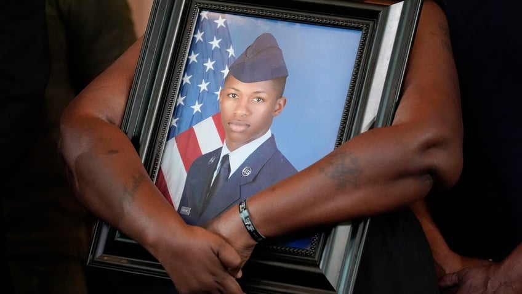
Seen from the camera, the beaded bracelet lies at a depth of 1.77 m.
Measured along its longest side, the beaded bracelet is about 0.06 m.
